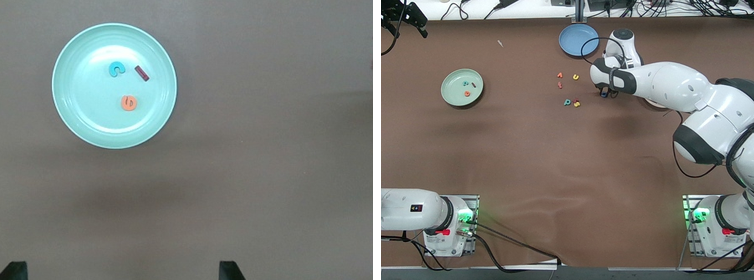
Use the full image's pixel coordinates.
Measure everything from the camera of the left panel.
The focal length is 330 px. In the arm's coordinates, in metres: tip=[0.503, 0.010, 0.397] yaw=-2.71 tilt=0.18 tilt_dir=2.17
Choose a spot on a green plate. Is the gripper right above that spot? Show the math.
Green plate: at (84, 114)
Going straight down, the gripper lands at: (130, 121)
Error right in the picture ≈ -0.077 m
Error up in the picture ≈ 0.015 m
Picture right, in the arm's axes = (cos(yaw), sin(yaw)) = (cos(-2.71), sin(-2.71)) = (-0.908, -0.418)
Picture up, in the arm's axes = (-sin(yaw), cos(yaw)) = (0.418, -0.908)
Move = error right × picture right + error up × picture up = -0.077 × (-0.908, -0.418) + 0.015 × (0.418, -0.908) = (0.076, 0.019) m
Target = tip + move = (0.503, 0.010) + (0.076, 0.019) = (0.579, 0.029) m
Distance to move = √(0.076² + 0.019²) = 0.078 m
Lined up (within 0.02 m)? 0.078 ≥ 0.02, so no
